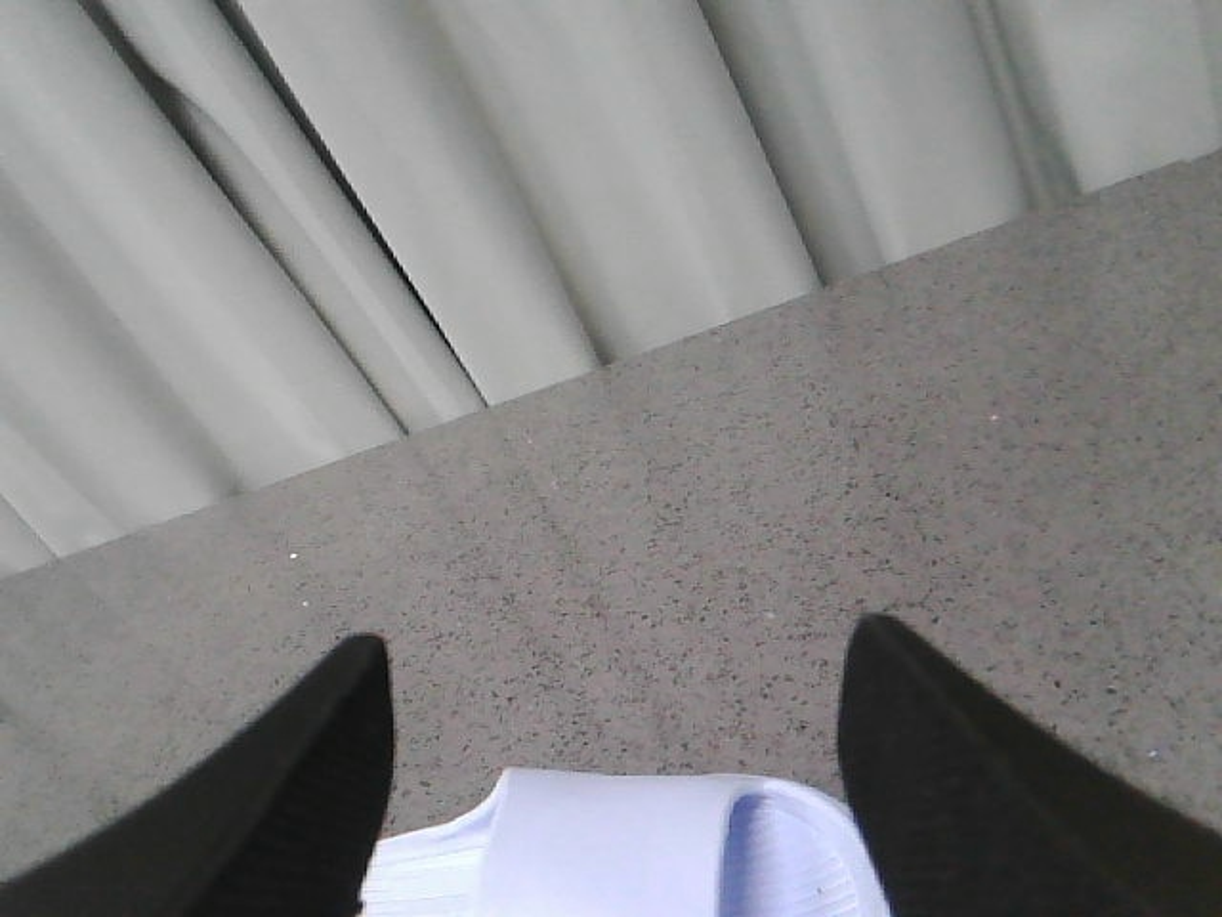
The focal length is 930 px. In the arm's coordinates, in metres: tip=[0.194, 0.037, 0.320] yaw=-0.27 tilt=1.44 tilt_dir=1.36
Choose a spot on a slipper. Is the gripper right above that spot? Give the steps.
Slipper: at (562, 845)
Going straight down, the gripper lands: below the picture
Offset right in the picture ≈ -0.087 m
Offset up in the picture ≈ 0.110 m
Picture right, in the arm's axes = (cos(yaw), sin(yaw)) = (cos(-0.27), sin(-0.27)) = (0.964, -0.267)
Picture up, in the arm's axes = (-sin(yaw), cos(yaw)) = (0.267, 0.964)
Move = offset right * picture right + offset up * picture up = -0.087 * (0.964, -0.267) + 0.110 * (0.267, 0.964) = (-0.054, 0.129) m
Target = tip + move = (0.194, 0.037) + (-0.054, 0.129) = (0.140, 0.166) m
Distance to move = sqrt((-0.054)^2 + 0.129^2) = 0.140 m
Lined up (within 0.02 m)? 0.140 >= 0.02, so no
